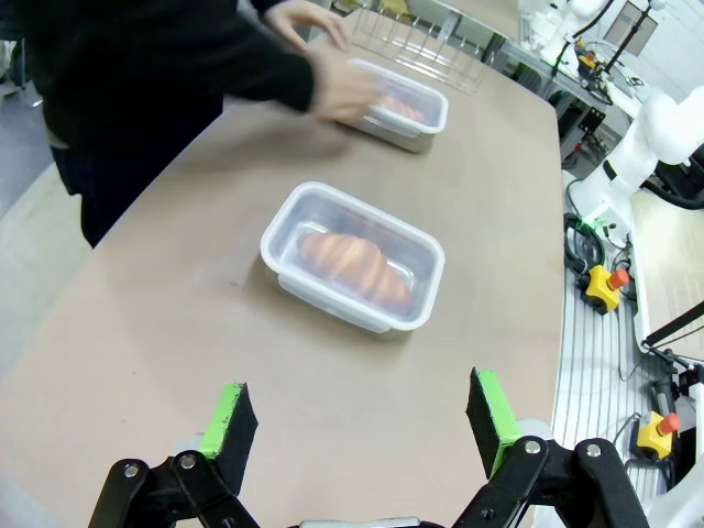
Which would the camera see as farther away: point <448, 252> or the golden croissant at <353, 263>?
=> point <448, 252>
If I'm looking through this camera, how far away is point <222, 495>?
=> 8.2 centimetres
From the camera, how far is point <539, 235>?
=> 63.4 centimetres
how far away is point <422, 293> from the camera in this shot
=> 45.0 centimetres
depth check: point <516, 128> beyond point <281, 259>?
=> yes
